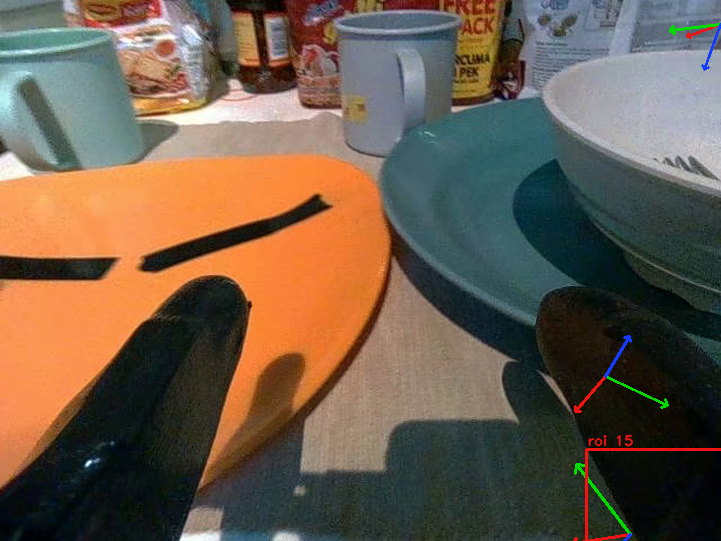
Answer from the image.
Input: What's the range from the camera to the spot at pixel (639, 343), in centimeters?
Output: 7.1 centimetres.
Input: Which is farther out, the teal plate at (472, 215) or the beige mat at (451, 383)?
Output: The teal plate.
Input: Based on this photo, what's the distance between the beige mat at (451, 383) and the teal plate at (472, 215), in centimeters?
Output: 8.7 centimetres.
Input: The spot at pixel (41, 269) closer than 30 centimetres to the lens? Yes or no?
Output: Yes.
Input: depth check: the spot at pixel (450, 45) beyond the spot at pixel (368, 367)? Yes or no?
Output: Yes.
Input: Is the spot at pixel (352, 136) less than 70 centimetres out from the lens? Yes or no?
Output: Yes.
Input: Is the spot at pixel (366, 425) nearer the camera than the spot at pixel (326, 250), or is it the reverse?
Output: The spot at pixel (366, 425).
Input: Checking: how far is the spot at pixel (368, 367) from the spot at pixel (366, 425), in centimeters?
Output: 2.1 centimetres.
